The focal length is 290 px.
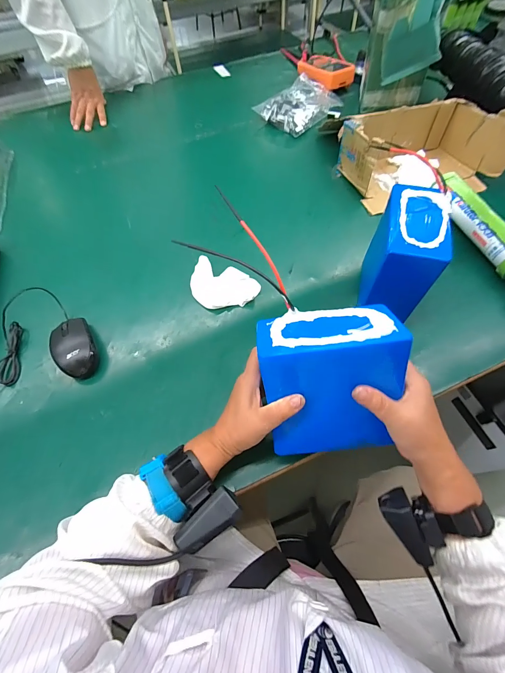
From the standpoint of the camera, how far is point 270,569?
387 millimetres

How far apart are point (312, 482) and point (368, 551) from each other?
1.788ft

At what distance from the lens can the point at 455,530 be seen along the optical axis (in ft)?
0.92

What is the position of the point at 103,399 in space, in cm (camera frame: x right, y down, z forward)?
(-21.8, 9.2, 43.1)

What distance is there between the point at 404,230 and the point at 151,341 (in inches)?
15.44

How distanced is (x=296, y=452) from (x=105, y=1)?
1.21 meters

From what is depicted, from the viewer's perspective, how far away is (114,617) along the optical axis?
248mm

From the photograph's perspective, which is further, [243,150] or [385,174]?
[243,150]

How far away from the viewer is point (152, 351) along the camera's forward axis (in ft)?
1.51

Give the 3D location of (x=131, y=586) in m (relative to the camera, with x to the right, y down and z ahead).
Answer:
(-0.111, 0.230, 0.269)

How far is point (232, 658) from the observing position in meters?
0.20

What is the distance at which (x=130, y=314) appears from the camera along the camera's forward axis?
49.8 centimetres

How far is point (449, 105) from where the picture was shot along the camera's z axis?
60.7 cm

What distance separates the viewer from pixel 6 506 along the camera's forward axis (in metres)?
0.36

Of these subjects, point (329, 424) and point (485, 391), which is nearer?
point (329, 424)

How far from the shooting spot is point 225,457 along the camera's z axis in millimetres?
327

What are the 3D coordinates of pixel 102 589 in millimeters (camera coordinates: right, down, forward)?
(-131, 220, 255)

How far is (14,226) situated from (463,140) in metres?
0.96

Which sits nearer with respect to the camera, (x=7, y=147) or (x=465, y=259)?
(x=465, y=259)

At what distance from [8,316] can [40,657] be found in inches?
18.23

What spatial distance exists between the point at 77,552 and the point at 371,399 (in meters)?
0.31

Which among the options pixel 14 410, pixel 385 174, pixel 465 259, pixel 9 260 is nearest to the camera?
pixel 14 410

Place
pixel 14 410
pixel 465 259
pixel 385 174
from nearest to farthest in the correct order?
pixel 14 410 → pixel 465 259 → pixel 385 174
